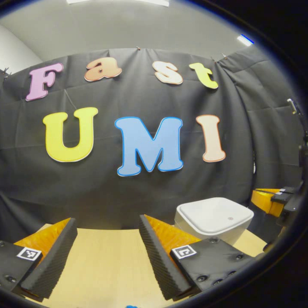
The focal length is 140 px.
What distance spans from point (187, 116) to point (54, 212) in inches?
40.90

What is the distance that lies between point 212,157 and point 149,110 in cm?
49.9

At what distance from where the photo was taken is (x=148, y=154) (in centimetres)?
71.8

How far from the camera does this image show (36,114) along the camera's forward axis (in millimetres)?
542

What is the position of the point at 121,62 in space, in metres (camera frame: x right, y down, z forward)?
(-0.152, -0.712, 0.723)

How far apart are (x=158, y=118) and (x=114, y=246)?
804 mm

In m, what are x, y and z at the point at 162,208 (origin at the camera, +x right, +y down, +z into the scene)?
(0.069, 0.355, 0.750)

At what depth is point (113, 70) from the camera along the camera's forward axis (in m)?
0.708

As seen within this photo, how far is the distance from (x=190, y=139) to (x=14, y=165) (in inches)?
42.53

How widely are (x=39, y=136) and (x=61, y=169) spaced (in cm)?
25.9

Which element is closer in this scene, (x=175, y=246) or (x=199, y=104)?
(x=175, y=246)

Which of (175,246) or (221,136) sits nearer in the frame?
(175,246)

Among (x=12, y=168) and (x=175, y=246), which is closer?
(x=175, y=246)

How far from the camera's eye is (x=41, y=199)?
53.5 centimetres

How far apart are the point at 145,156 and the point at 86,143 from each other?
0.314 meters

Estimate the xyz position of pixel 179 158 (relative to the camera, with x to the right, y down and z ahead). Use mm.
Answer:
(147, 30, 774)

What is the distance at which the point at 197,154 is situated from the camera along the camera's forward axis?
2.674ft

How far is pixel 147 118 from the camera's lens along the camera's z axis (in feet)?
2.395

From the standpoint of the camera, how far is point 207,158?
2.687ft

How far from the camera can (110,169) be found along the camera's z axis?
0.672 metres

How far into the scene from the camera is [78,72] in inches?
25.51
